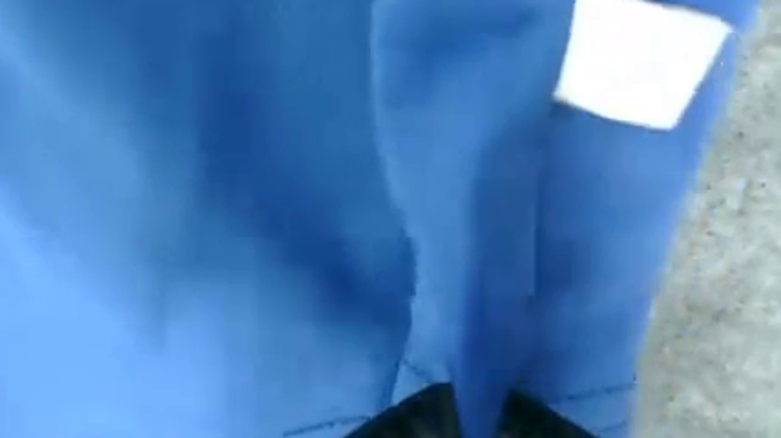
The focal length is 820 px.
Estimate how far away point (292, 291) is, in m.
0.13
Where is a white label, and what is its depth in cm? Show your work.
Pixel: (639, 55)
Opposite edges: (569, 42), (701, 78)
Apparent span = √((701 − 569)² + (78 − 42)²) = 137 px
Actual span ≈ 2.0 cm
Depth = focal length × actual span ÷ apparent span = 820 × 2.0 ÷ 137 = 12.0 cm
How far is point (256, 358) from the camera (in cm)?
13.4
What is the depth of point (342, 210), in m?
0.13
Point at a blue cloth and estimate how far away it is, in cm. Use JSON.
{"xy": [267, 185], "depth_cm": 12.4}
